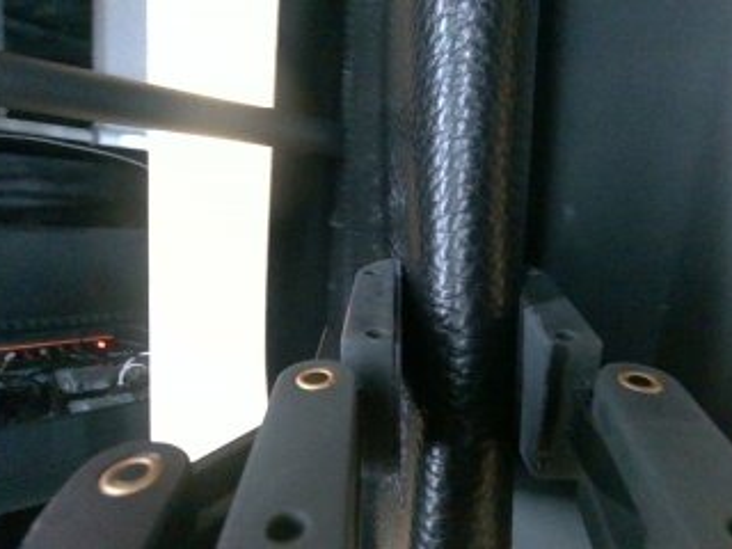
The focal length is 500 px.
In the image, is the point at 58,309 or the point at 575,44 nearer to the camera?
the point at 575,44

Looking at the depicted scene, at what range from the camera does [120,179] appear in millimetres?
1461

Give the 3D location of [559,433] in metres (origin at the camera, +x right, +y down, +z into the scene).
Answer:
(0.031, 0.025, 0.077)

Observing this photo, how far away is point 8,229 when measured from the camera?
4.219 ft

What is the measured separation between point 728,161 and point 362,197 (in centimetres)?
10.9

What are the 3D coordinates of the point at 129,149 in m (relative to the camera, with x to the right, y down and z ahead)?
(-0.671, -0.355, 1.461)

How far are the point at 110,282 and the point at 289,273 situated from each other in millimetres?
1475

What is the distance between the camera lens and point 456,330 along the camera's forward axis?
0.286ft

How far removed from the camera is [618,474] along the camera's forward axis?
5.8 cm

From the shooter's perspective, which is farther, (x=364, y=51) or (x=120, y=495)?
(x=364, y=51)

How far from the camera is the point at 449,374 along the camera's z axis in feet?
0.288

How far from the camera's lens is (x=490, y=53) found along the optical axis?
8.4 centimetres

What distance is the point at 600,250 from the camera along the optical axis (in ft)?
0.408

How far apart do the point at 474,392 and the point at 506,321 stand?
0.045 ft

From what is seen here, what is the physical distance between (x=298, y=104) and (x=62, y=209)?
144.1 centimetres

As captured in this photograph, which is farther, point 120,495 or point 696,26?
point 696,26

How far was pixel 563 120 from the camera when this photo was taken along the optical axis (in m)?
0.128

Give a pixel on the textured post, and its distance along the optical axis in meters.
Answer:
(454, 172), 0.087 meters
